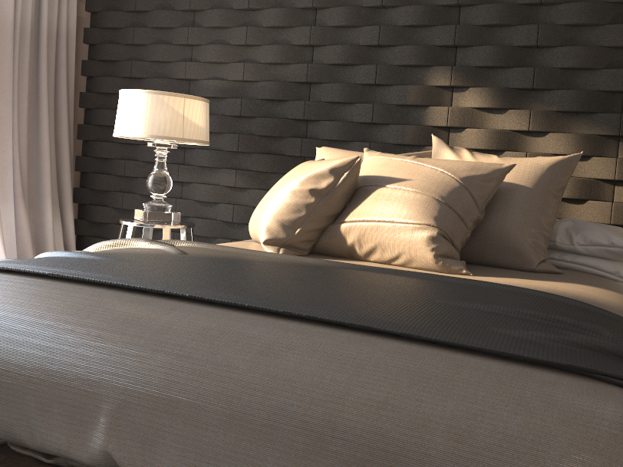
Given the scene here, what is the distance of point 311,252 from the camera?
2497 mm

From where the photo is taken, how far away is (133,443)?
53.2 inches

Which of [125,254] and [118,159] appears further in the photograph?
[118,159]

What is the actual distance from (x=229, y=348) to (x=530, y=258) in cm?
140

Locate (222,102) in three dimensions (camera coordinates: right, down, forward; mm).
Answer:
(-505, -750, 3890)

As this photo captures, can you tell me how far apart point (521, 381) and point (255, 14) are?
10.0 ft

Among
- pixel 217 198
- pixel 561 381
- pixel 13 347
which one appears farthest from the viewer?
pixel 217 198

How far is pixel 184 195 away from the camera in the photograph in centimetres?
405

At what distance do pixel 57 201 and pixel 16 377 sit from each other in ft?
9.72

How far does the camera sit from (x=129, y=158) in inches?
167

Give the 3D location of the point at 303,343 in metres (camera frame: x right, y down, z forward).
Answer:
(-0.01, 0.22, 1.36)

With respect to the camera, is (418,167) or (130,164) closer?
(418,167)

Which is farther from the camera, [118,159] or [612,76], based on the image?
[118,159]

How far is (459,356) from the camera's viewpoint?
4.28 feet

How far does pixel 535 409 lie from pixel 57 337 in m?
1.01

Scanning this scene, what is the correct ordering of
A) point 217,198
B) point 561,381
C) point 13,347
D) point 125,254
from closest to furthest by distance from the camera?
point 561,381 → point 13,347 → point 125,254 → point 217,198

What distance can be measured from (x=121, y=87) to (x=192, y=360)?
3.20 meters

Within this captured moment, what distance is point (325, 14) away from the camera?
3560 mm

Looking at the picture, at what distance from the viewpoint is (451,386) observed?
120 centimetres

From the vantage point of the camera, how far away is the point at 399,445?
113cm

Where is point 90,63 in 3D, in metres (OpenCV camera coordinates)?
(-1.36, -1.06, 4.30)

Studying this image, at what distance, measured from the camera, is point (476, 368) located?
1250mm

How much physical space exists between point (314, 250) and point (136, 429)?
1224 millimetres
